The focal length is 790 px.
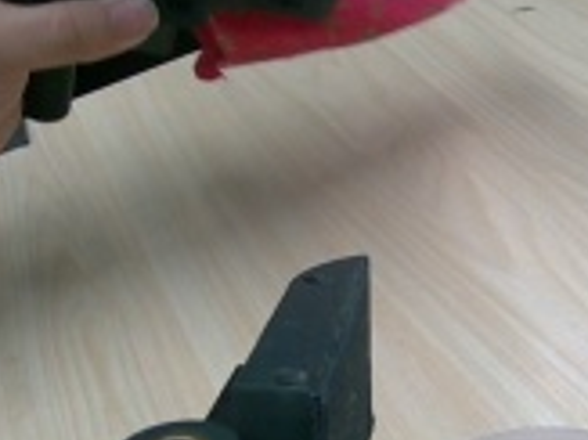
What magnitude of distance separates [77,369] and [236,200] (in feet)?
0.38

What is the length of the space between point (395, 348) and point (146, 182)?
191mm

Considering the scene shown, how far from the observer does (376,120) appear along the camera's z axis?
0.44 m

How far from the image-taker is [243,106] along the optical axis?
0.48 metres

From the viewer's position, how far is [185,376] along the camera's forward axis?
33.0 cm

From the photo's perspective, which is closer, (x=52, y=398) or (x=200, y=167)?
(x=52, y=398)

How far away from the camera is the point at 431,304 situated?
32.4 centimetres

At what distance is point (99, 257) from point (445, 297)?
17.6 cm

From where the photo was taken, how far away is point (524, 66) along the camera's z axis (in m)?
0.44

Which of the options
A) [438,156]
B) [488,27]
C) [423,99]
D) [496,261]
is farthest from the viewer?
[488,27]

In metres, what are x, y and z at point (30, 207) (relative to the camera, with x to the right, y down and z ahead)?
(-0.136, -0.006, 0.454)

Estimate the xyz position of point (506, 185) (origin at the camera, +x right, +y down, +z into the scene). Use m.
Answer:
(0.102, -0.017, 0.368)

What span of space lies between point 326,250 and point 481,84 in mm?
148

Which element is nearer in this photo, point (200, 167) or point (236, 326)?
point (236, 326)

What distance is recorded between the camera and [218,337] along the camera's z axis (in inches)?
13.50

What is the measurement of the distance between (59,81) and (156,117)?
0.13 metres

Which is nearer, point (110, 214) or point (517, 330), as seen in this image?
point (517, 330)

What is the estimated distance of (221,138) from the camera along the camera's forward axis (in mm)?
460

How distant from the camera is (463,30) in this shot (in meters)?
0.49

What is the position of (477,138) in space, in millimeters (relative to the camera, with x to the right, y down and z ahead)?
(96, -43, 402)

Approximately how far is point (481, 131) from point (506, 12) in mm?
129

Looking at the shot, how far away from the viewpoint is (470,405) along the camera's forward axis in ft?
0.92

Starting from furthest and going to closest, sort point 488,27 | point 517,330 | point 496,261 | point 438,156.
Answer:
point 488,27 > point 438,156 > point 496,261 > point 517,330
